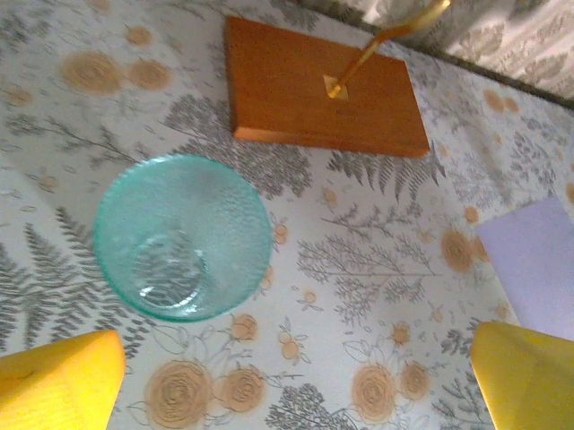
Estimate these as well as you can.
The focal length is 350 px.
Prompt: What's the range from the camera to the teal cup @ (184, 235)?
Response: 9.4 in or so.

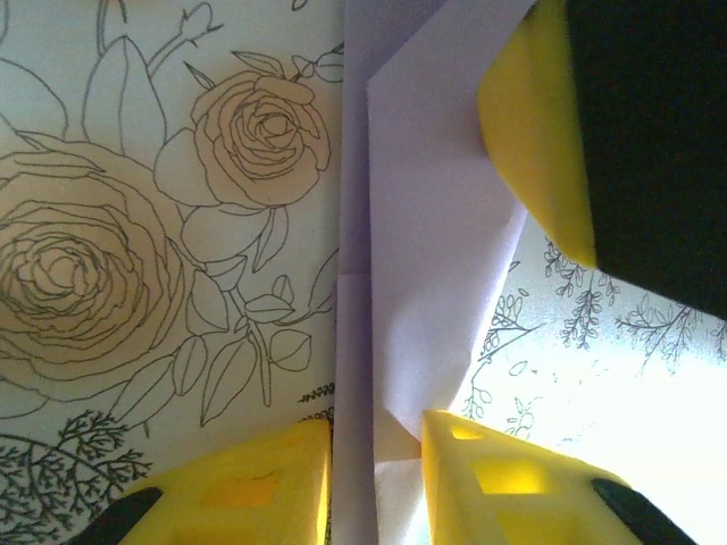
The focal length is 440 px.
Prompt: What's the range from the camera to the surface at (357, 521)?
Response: 3.9 in or so.

